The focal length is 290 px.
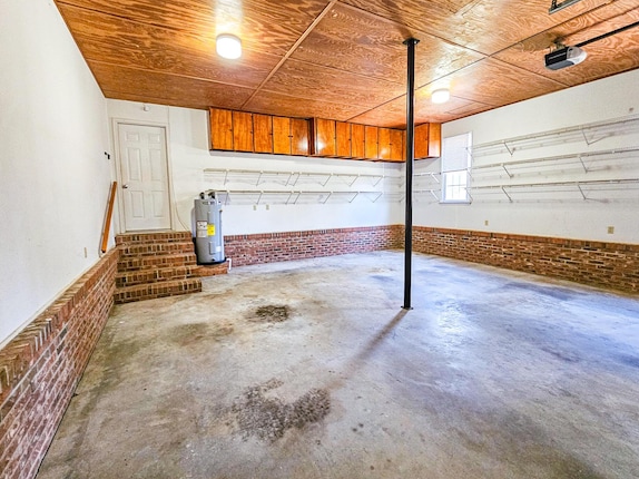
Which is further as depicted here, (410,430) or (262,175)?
(262,175)

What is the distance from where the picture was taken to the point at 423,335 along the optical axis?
9.75 ft

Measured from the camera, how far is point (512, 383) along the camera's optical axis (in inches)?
86.1

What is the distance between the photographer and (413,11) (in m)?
2.81

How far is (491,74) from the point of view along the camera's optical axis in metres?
4.31

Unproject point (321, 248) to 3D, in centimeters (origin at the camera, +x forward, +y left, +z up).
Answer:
(740, -4, -22)

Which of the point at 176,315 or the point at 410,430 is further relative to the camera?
the point at 176,315

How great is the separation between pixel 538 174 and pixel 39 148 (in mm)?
6809

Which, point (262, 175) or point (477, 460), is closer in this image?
point (477, 460)

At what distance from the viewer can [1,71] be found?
5.15 ft

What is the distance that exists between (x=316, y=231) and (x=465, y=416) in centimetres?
570

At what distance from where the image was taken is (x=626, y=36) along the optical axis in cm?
326

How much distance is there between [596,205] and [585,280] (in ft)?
3.94

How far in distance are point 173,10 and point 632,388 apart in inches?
193

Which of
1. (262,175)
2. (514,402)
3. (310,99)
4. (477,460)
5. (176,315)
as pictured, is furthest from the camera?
(262,175)

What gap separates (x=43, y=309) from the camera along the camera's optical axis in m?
1.94

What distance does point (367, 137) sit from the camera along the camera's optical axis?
7.41m

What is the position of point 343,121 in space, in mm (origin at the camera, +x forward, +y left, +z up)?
(7031, -575, 2863)

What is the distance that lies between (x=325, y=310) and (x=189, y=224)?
371 cm

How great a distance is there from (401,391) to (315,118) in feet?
19.4

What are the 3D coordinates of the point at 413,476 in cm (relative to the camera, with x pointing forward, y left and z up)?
(147, -46, -114)

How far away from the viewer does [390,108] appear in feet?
19.8

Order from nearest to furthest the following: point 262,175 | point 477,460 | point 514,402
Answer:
1. point 477,460
2. point 514,402
3. point 262,175
